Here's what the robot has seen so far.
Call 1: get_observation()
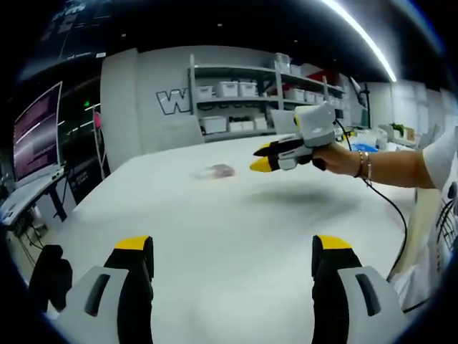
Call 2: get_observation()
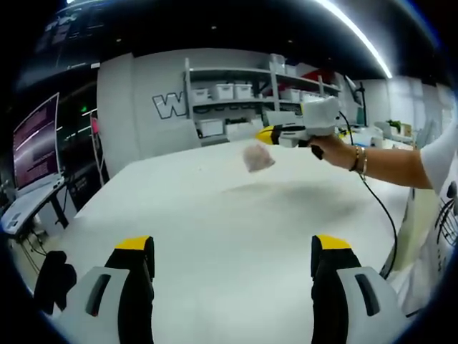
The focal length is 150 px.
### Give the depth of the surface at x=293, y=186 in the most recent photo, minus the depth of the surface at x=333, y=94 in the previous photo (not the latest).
-337.3 centimeters

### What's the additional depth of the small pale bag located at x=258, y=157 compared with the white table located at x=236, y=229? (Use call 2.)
Around 11.5 centimeters

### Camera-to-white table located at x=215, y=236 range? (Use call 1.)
Around 22.0 centimeters

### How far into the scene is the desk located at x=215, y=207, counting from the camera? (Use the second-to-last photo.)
Around 30.0 centimeters

